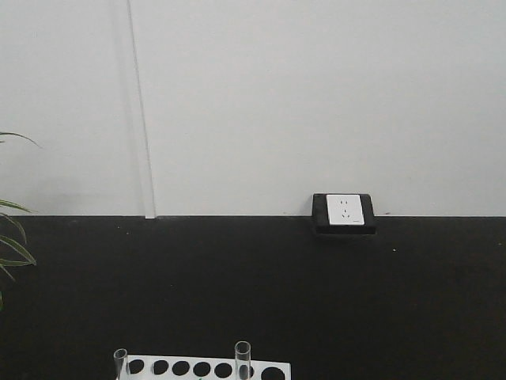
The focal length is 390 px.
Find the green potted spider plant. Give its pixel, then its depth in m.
(30, 261), 0.865 m
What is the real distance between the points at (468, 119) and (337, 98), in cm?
32.3
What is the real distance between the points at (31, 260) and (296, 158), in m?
0.66
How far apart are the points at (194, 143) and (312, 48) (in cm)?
35.6
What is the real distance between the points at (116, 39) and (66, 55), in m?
0.12
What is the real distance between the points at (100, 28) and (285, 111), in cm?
45.7
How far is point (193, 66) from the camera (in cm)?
89.3
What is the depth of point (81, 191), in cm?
104.0
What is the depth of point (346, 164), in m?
0.99
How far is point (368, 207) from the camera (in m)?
1.00
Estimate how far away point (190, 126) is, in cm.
95.0
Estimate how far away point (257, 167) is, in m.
1.00
